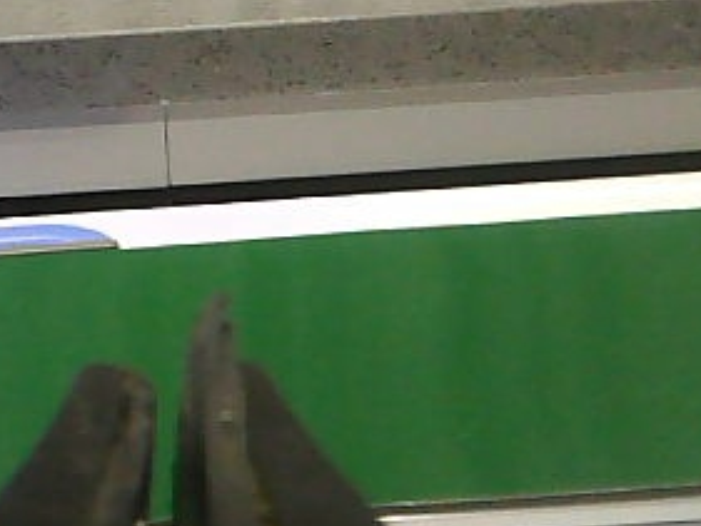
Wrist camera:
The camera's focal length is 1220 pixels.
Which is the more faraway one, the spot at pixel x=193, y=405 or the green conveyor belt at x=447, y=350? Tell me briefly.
Probably the green conveyor belt at x=447, y=350.
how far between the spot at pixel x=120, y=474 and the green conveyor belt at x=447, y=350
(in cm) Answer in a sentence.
It's about 28.7 cm.
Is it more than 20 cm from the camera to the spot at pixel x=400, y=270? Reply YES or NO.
YES
